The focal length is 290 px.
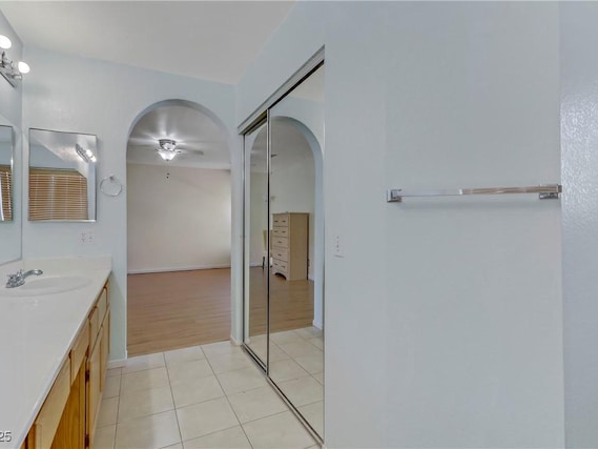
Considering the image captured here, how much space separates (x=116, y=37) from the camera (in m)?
2.11

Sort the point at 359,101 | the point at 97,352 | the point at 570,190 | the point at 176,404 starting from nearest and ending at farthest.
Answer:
the point at 570,190 < the point at 359,101 < the point at 97,352 < the point at 176,404

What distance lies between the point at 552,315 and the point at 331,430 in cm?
117

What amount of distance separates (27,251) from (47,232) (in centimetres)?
19

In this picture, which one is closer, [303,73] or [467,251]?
[467,251]

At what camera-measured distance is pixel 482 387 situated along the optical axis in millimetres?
1031

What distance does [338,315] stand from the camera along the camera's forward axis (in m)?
1.46

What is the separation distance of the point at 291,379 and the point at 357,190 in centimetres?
163

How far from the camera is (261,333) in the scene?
2801 millimetres

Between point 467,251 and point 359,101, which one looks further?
point 359,101

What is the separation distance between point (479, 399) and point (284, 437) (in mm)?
1209

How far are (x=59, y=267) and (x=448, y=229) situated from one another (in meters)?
2.75

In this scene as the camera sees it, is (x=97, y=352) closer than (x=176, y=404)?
Yes

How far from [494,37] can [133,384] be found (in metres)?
2.99

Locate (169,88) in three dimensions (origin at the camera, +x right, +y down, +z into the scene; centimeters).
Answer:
(-123, -128, 267)

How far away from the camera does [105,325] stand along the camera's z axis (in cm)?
207

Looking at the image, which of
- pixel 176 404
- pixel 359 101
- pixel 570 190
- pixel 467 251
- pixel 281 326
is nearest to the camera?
pixel 570 190

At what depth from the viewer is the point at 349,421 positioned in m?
1.38

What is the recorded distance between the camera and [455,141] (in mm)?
1074

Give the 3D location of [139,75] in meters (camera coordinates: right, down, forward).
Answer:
(-1.46, -1.36, 2.55)

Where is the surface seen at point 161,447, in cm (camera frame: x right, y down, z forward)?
(-79, 127, 161)

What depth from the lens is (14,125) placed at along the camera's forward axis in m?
2.03

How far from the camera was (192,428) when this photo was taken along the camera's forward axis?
1.77 meters
